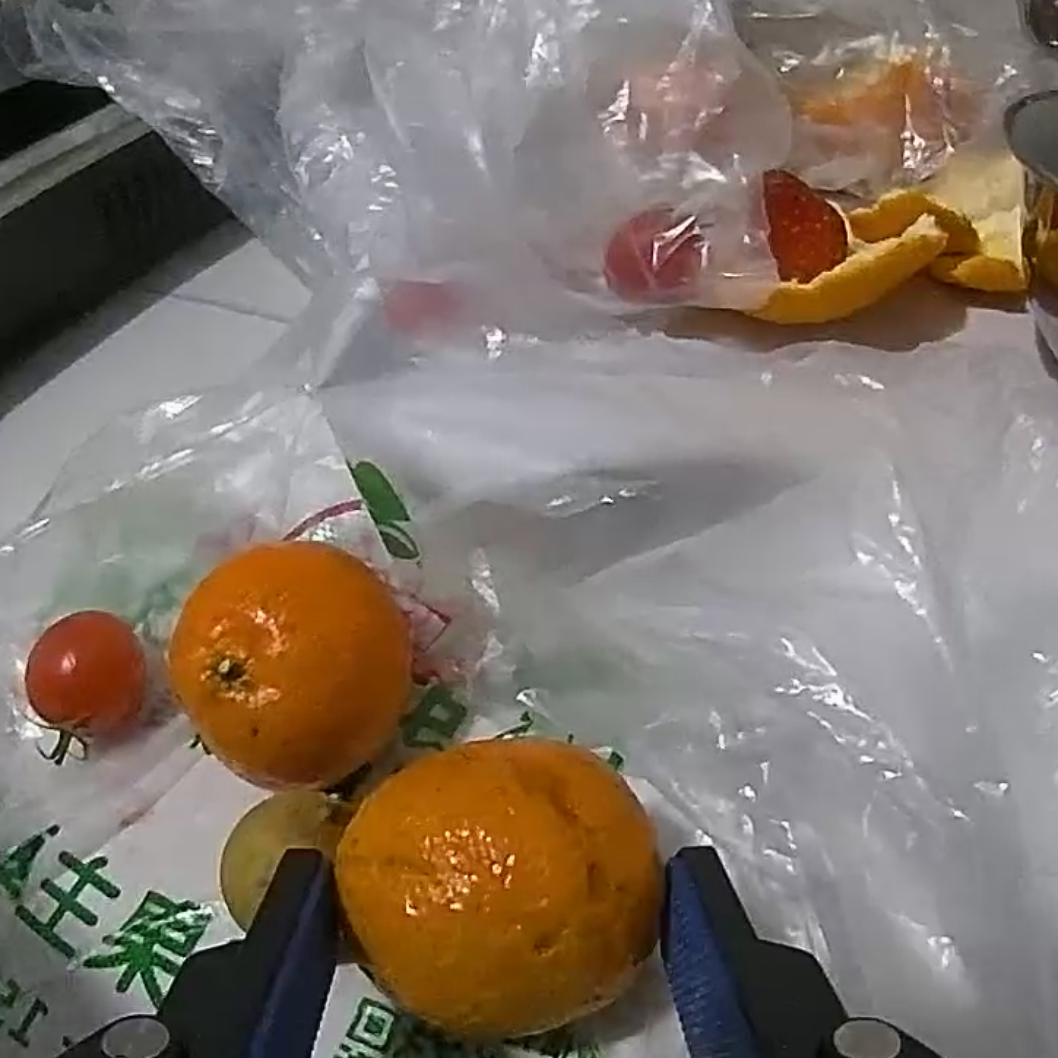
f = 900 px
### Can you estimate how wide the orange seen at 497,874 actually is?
1.6 inches

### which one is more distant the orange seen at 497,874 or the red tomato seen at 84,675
the red tomato

